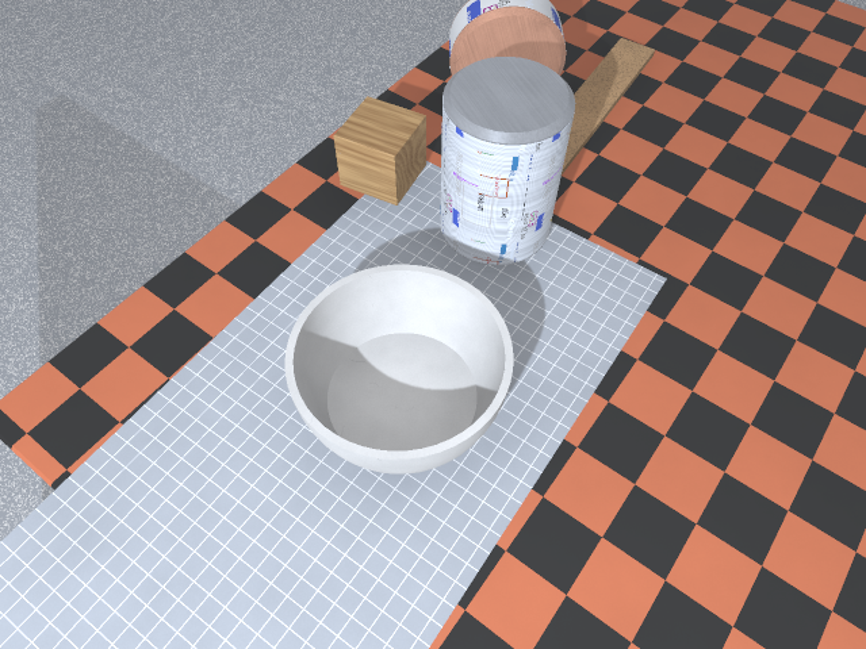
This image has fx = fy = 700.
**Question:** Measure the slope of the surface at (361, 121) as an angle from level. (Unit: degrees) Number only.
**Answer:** 0

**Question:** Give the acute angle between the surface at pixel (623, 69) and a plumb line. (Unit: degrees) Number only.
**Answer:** 90

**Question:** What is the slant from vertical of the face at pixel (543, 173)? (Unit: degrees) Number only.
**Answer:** 0

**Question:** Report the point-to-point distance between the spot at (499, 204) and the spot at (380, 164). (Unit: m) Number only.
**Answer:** 0.099

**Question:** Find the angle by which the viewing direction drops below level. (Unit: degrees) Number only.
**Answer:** 56

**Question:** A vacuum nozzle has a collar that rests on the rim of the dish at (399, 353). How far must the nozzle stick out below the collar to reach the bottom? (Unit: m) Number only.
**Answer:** 0.046

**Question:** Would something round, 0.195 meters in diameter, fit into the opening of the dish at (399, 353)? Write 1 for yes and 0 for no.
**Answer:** 0

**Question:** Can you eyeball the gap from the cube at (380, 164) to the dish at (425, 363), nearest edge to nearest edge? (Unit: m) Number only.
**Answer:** 0.093

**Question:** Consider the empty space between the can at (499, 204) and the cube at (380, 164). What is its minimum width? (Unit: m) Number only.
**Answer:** 0.031

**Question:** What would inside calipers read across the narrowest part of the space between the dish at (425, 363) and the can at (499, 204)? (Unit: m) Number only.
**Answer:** 0.049

